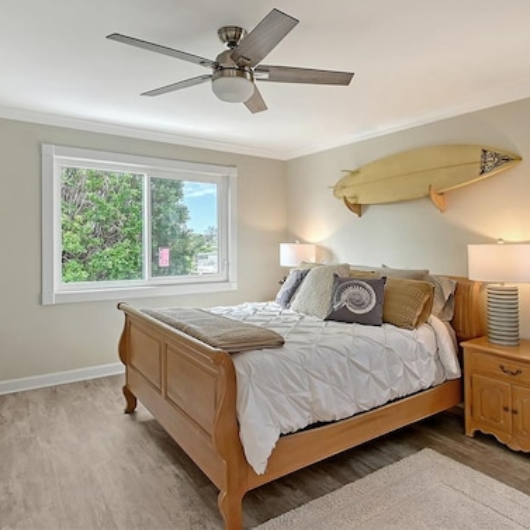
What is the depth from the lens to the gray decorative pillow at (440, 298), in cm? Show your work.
Opposite edges: (444, 276), (441, 319)
Real span across the view ≈ 34.0 cm
Span in pixels = sqrt((444 - 441)^2 + (319 - 276)^2) = 43 px
Focal length ≈ 410 px
Depth = focal length * real span / span in pixels = 410 * 34.0 / 43 = 324.2 cm
